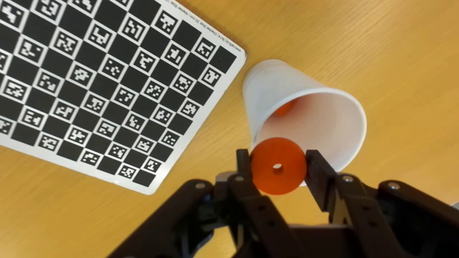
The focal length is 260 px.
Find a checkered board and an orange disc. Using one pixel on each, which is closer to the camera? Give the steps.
Checkered board: at (120, 68), depth ≈ 23.6 cm
Orange disc: at (278, 158), depth ≈ 15.9 cm
Comparison: 15.9 < 23.6
Closer: orange disc
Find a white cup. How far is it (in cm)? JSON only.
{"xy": [324, 123], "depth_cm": 23.3}
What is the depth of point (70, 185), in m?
0.314
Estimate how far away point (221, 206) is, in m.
0.117
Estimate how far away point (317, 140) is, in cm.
23.4
